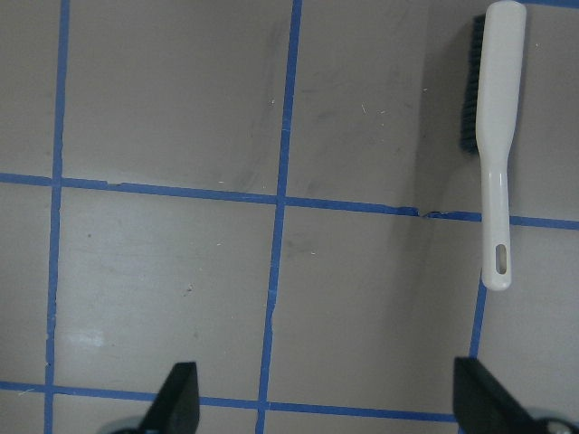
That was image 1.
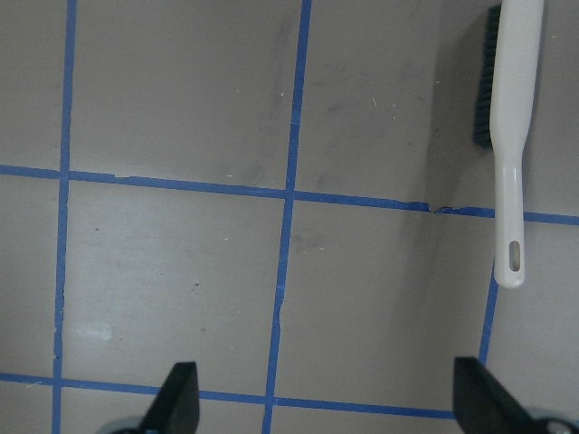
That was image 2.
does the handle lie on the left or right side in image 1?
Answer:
right
